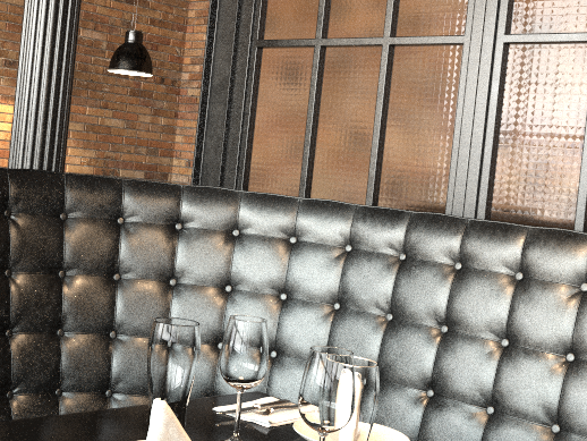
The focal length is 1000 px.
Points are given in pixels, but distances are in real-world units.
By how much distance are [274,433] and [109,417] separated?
333 mm

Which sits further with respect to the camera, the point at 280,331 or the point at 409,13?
the point at 409,13

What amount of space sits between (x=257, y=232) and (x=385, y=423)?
0.70 meters

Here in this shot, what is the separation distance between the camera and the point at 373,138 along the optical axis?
11.6ft

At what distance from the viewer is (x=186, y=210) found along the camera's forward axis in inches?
122

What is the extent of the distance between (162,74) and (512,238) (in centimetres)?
671

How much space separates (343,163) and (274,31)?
63 centimetres

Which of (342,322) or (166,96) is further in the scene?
(166,96)

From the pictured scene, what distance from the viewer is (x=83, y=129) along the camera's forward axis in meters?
8.42

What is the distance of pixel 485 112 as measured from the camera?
322cm

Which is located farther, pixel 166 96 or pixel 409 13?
pixel 166 96

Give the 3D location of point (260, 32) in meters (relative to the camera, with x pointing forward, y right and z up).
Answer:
(3.92, -0.13, 0.74)

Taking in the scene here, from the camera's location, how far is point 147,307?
3046 mm

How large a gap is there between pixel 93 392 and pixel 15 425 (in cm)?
112

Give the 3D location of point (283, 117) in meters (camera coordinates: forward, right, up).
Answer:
(3.83, -0.04, 0.39)

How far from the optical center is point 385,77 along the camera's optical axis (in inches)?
138

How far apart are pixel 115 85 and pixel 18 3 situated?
118 centimetres

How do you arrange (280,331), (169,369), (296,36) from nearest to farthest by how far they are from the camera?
(169,369) < (280,331) < (296,36)

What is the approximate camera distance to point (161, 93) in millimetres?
9020

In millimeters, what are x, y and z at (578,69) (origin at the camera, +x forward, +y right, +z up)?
(3051, 842, 449)

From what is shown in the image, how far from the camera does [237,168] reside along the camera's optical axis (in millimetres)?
3949

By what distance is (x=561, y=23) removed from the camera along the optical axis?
10.1 ft

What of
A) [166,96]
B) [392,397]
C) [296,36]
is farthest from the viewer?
[166,96]
